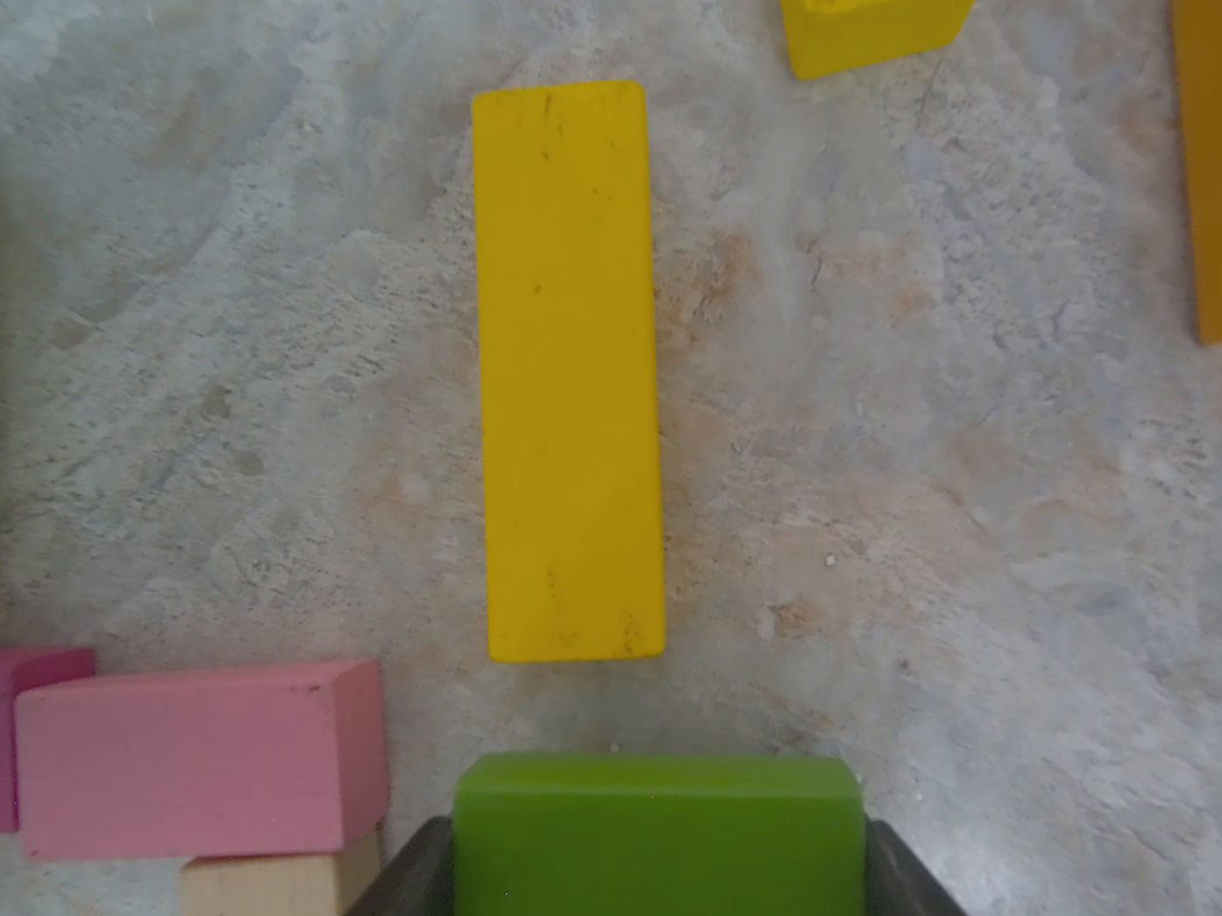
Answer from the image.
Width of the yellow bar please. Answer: 2.9cm
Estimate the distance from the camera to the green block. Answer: 8.2cm
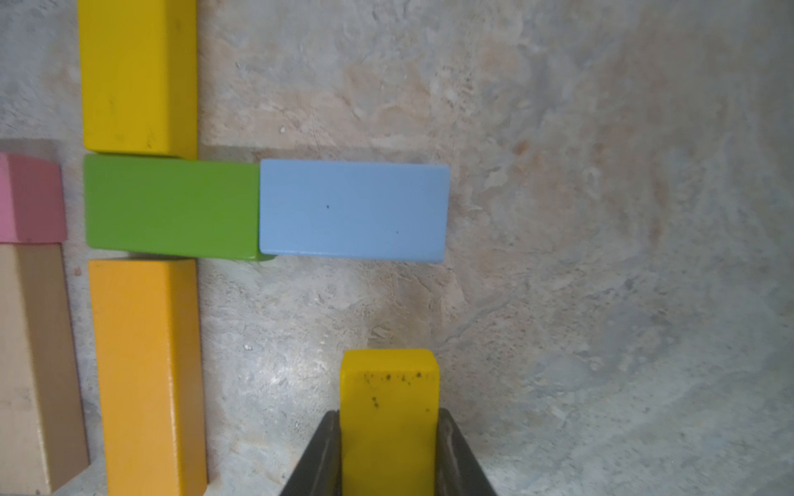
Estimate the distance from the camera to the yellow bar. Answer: 8.2cm
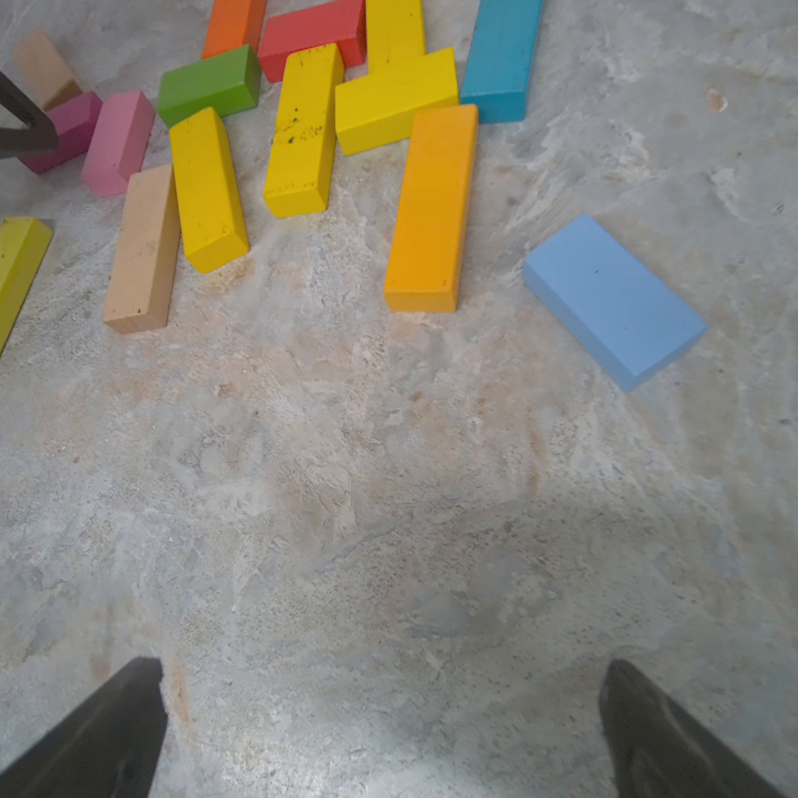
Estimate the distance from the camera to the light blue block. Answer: 16.0cm
